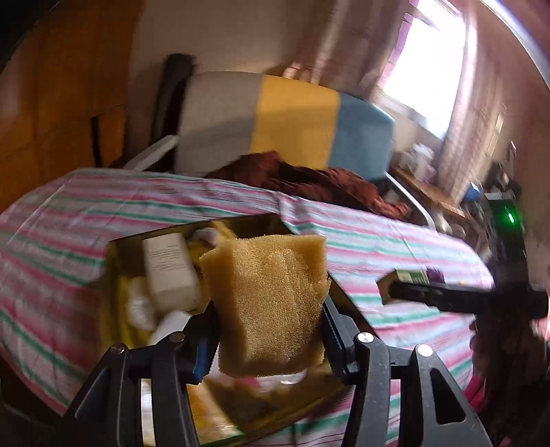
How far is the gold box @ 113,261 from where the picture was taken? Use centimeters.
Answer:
Its depth is about 24.2 cm.
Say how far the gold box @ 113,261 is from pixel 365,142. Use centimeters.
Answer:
Just about 113.6 cm.
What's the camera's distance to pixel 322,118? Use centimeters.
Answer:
About 87.9 cm.
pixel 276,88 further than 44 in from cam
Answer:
No
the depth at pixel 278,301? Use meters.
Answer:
The depth is 0.096 m.
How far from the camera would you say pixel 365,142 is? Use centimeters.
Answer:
93.8 cm from the camera.
